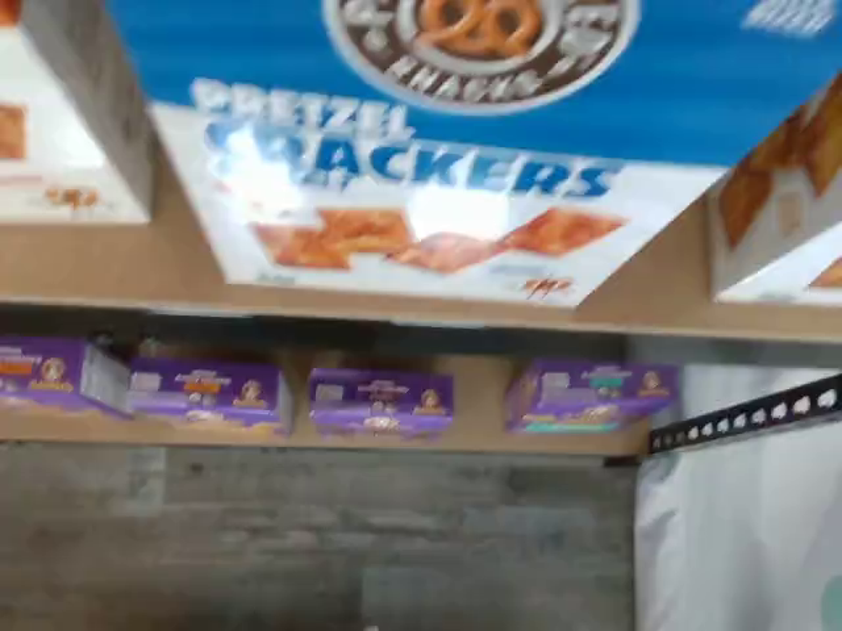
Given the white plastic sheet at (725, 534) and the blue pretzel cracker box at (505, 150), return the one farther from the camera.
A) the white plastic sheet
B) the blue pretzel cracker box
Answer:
A)
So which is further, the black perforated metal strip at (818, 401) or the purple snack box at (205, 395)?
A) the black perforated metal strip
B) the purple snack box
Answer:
B)
